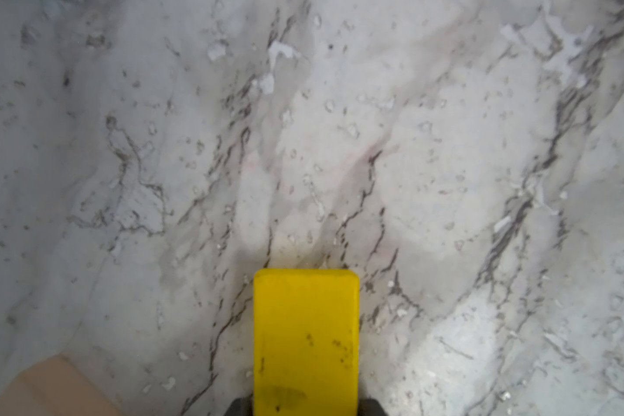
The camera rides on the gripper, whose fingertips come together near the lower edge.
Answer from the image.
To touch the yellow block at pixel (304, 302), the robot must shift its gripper 0.1 centimetres to the right, 4.0 centimetres up and 0.1 centimetres forward.
